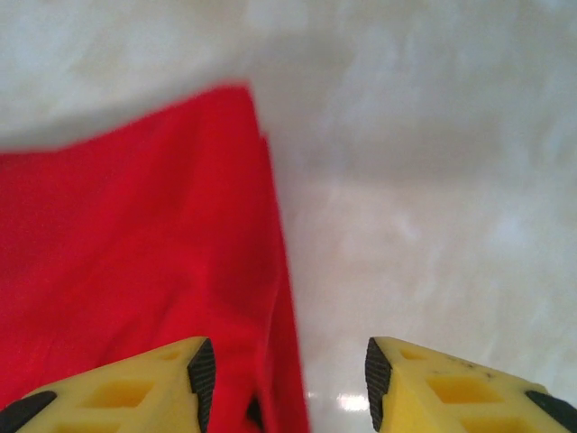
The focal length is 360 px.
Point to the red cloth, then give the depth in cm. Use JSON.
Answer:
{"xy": [135, 271], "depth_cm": 16.5}

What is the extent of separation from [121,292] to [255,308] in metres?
0.064

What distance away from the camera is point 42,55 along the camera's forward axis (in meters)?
0.161

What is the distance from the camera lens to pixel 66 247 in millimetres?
160

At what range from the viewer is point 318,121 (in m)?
0.164

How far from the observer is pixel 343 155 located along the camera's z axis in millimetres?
166

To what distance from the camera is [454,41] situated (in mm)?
161

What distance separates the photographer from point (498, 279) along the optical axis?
172 millimetres

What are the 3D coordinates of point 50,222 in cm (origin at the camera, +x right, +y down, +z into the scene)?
(-11.0, 0.1, 16.1)

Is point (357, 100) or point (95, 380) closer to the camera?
point (95, 380)

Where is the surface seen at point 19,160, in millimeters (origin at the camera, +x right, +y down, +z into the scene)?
(-125, -28, 162)

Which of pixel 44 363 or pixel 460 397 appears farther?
pixel 44 363

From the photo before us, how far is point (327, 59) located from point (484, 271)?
0.412 feet

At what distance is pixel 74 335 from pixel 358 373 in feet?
0.450

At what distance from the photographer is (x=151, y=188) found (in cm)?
16.1

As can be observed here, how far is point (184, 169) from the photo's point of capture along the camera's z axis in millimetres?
162

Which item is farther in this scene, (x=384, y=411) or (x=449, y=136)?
(x=449, y=136)

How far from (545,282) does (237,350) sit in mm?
153
